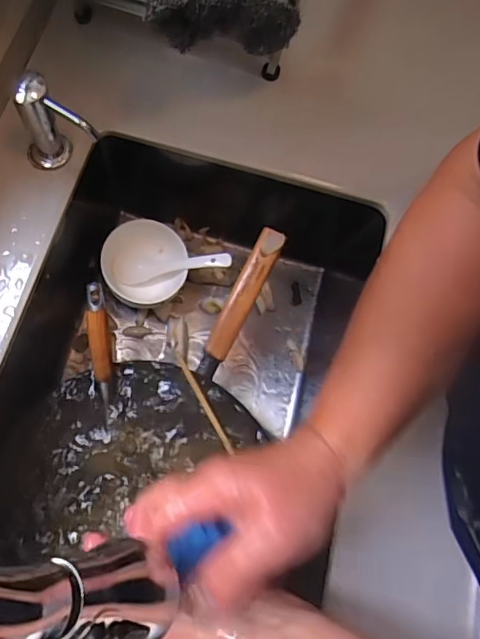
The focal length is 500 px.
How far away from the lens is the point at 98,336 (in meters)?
0.578

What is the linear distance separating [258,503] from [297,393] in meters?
0.406

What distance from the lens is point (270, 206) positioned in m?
0.795

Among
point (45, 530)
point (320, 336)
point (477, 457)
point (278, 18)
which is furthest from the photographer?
point (320, 336)

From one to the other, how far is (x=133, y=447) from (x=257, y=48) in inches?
18.26

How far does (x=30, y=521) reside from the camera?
57.6 cm

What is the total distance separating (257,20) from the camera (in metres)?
0.423

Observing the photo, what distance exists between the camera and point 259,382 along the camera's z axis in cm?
72.9

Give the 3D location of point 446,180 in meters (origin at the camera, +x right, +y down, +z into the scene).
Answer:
(0.141, -0.099, 0.358)

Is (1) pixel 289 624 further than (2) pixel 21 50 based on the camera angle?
No

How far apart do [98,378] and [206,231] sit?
11.26 inches

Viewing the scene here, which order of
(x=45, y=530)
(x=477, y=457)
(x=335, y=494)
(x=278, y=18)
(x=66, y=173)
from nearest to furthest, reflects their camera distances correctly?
(x=335, y=494) < (x=477, y=457) < (x=278, y=18) < (x=66, y=173) < (x=45, y=530)

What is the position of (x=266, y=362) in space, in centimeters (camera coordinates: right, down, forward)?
(3.2, 5.5, 73.7)

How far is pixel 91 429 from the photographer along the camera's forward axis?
1.965 feet

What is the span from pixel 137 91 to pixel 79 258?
0.287 m

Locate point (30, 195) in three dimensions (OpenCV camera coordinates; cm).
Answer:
(-23.7, -14.0, 51.8)

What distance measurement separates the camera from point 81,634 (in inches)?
8.50

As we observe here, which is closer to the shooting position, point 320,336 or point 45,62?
point 45,62

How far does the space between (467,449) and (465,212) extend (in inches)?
6.85

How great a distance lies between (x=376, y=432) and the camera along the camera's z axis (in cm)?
35.8

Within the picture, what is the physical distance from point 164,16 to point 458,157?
0.251 m

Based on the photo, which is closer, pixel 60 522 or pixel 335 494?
pixel 335 494

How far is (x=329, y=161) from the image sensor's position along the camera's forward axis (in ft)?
2.127
